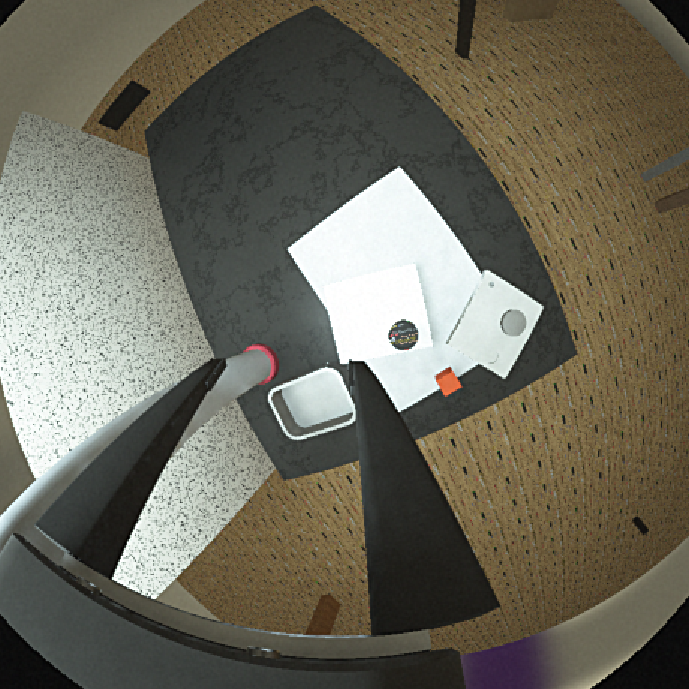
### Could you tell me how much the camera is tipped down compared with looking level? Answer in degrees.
74 deg

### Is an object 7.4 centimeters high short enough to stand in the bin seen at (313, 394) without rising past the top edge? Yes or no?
no

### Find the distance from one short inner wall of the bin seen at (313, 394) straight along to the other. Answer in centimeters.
15.5 centimeters

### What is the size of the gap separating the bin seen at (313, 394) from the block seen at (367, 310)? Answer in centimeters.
1.0 centimeters

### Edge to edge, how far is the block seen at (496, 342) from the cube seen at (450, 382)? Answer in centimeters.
3.5 centimeters

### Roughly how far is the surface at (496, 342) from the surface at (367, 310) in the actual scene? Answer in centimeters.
24.8 centimeters

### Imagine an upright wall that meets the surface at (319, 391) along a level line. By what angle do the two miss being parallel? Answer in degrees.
90 deg

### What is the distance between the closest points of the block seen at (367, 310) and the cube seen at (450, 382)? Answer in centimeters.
5.9 centimeters

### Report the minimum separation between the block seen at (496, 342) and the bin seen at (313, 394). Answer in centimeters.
19.9 centimeters

